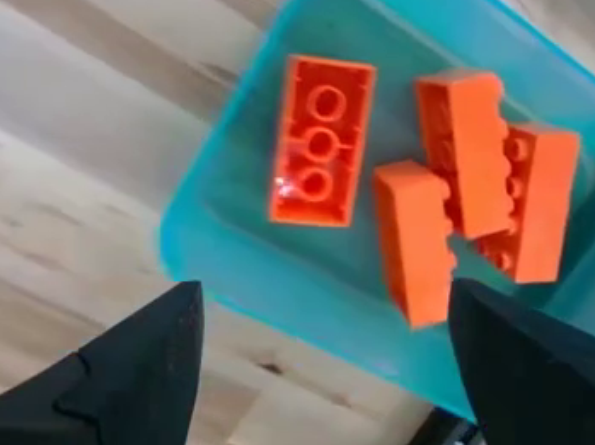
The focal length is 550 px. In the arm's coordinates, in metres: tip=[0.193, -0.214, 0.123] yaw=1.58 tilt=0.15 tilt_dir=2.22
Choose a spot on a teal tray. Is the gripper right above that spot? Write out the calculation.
Teal tray: at (237, 207)
Spot straight below the gripper: (273, 176)
Error right in the picture ≈ -0.013 m
Error up in the picture ≈ -0.019 m
Picture right, in the arm's axes = (cos(yaw), sin(yaw)) = (cos(1.58), sin(1.58)) = (-0.009, 1.000)
Picture up, in the arm's axes = (-sin(yaw), cos(yaw)) = (-1.000, -0.009)
Move = error right * picture right + error up * picture up = -0.013 * (-0.009, 1.000) + (-0.019) * (-1.000, -0.009) = (0.019, -0.013) m
New position = tip + move = (0.193, -0.214) + (0.019, -0.013) = (0.212, -0.227) m
Length of the move = sqrt(0.019^2 + (-0.013)^2) = 0.023 m
Lined up (within 0.02 m)? 0.023 >= 0.02, so no
